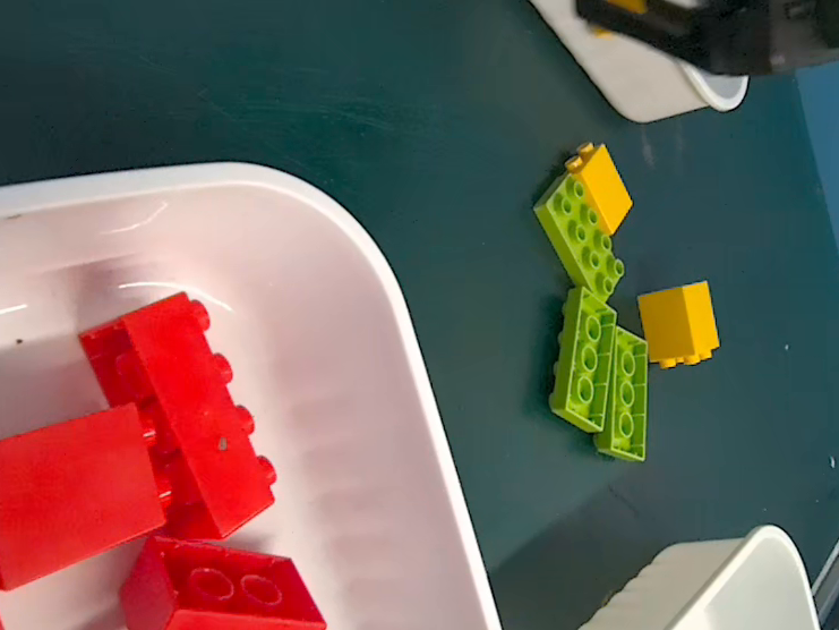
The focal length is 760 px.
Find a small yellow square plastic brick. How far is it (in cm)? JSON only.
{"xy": [593, 164], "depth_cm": 40.8}
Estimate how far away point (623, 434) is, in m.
0.40
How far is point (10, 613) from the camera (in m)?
0.19
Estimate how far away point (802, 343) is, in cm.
63.2
